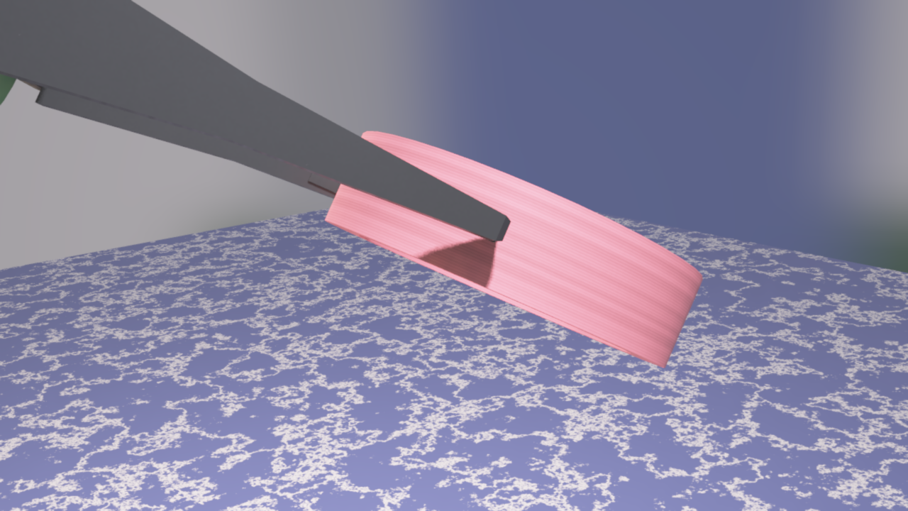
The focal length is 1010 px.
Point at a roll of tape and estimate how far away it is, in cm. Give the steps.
Pixel: (535, 254)
Edges: (493, 296), (540, 188)
Size in the image = √((540 - 493)² + (296 - 188)²) = 118 px
Real size ≈ 2.5 cm
Depth = focal length · real size / size in the image = 1010 · 2.5 / 118 = 21.4 cm
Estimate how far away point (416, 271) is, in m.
4.29
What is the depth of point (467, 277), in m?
0.21
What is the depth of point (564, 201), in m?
0.21
